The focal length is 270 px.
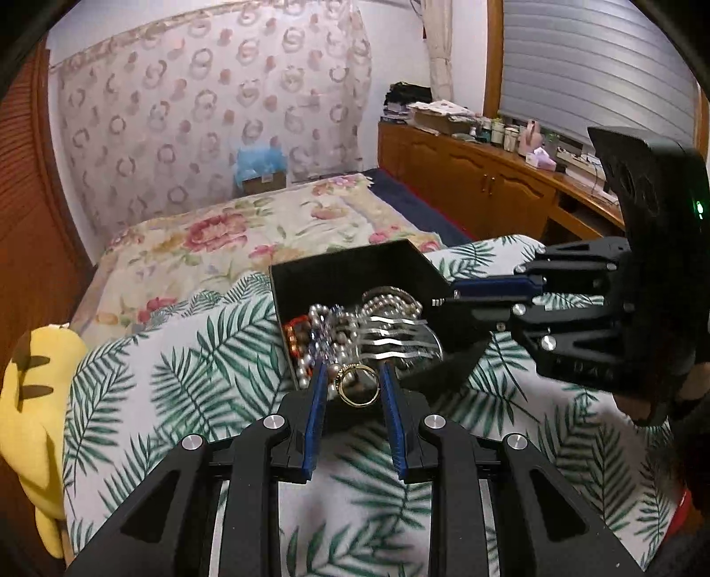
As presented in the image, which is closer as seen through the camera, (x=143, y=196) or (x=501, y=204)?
(x=501, y=204)

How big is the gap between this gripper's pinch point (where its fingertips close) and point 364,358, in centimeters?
6.9

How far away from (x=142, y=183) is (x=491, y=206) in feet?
7.310

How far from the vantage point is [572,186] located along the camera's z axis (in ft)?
2.965

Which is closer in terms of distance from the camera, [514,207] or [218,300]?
[218,300]

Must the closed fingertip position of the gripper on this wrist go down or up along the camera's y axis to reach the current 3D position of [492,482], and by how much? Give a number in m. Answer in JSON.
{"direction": "down", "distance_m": 0.020}

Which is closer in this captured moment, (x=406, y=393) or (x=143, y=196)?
(x=406, y=393)

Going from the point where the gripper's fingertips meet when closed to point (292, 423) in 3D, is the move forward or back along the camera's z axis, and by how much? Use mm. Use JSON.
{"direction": "back", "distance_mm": 48}

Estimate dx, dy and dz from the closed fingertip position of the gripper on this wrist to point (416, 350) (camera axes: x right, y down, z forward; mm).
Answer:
(45, 1, 66)

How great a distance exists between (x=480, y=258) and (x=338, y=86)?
1.954 meters

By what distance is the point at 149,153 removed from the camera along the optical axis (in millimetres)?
1230

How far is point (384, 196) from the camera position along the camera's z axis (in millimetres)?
1167

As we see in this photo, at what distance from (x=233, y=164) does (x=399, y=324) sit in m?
1.940

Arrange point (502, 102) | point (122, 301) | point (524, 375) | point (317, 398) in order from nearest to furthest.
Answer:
point (317, 398), point (524, 375), point (122, 301), point (502, 102)

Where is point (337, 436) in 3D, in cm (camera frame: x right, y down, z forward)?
(-1.2, 9.3, 17.2)

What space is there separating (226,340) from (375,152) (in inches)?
88.93

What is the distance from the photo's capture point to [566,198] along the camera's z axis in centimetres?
92.9

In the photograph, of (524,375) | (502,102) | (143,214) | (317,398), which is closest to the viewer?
(317,398)

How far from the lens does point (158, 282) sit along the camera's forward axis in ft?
2.350

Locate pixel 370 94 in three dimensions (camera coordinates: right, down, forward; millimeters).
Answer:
(126, -1631, 1693)

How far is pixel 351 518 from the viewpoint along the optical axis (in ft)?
0.427

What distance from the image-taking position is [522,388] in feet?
0.637

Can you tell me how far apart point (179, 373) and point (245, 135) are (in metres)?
1.913

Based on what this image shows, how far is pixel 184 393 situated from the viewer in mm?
186

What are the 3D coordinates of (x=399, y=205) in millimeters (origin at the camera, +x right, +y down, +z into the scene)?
(191, -412, 1101)

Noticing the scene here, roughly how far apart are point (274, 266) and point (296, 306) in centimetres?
4.4

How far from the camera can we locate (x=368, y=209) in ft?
3.537
